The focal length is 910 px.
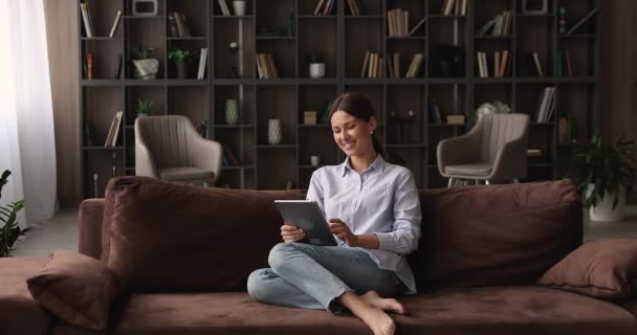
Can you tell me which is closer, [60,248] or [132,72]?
[60,248]

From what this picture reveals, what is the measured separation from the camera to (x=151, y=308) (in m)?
2.90

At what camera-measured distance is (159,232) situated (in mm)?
3193

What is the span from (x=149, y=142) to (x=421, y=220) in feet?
14.8

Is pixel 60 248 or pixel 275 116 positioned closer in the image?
pixel 60 248

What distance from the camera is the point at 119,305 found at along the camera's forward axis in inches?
117

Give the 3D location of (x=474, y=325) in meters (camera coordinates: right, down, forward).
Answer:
(0.47, 0.48, 2.75)

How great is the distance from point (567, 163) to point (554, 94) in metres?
0.74

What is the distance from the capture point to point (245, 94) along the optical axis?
8.55m

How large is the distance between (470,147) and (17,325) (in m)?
5.72

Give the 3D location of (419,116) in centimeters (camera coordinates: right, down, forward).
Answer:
(96, -48, 868)

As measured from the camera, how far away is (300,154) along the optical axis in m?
8.66

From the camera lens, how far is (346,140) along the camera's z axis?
329cm

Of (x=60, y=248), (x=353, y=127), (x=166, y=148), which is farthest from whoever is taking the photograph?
(x=166, y=148)

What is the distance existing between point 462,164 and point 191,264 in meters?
4.94

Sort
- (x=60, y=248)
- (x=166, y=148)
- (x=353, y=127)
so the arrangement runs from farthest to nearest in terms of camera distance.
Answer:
(x=166, y=148) > (x=60, y=248) > (x=353, y=127)

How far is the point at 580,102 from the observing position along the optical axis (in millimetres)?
8602

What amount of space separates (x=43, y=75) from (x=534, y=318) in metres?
6.03

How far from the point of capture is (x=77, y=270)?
2.82 m

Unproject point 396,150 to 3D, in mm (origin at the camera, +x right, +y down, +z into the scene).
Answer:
(730, -162, 8523)

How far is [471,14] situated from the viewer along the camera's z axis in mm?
8180

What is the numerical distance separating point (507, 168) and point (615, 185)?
883mm

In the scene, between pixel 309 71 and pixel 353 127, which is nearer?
pixel 353 127
